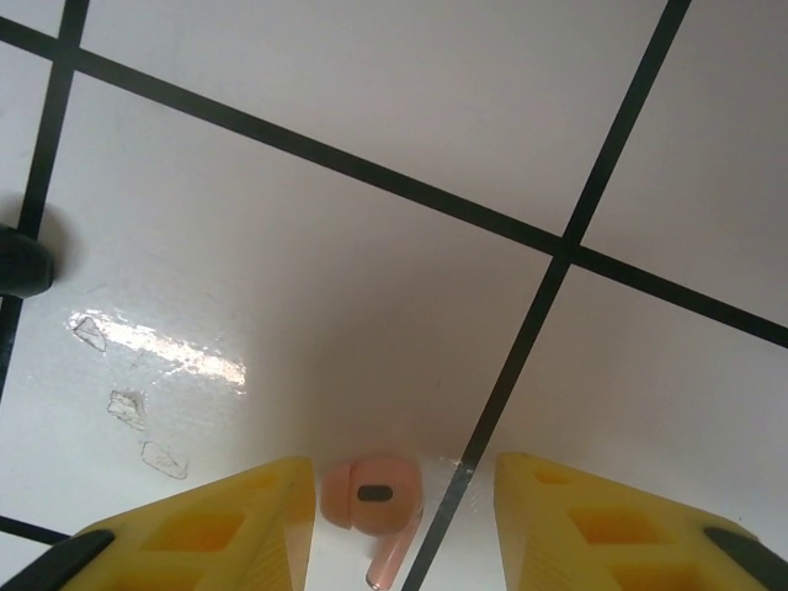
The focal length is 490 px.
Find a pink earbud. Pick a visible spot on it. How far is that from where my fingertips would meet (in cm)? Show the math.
Where the fingertips would meet: at (404, 480), depth: about 9.3 cm
Pink earbud: at (371, 495), depth: about 10.0 cm
Ahead = object depth - fingertip depth = 10.0 - 9.3 = 0.7 cm
Right of the fingertips: about -0.7 cm
Down from the fingertips: about 0.6 cm
Distance = sqrt(ahead^2 + right^2 + down^2) = sqrt(0.7^2 + (-0.7)^2 + 0.6^2) = 1.2 cm
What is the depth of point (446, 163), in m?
0.09
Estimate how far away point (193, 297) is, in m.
0.10
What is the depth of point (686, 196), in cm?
9.5
